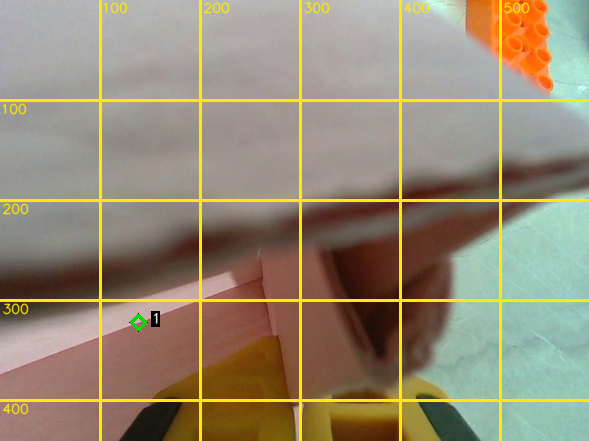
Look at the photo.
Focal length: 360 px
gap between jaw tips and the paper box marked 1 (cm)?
The gap from the gripper tips to the paper box marked 1 is around 5.2 centimeters.
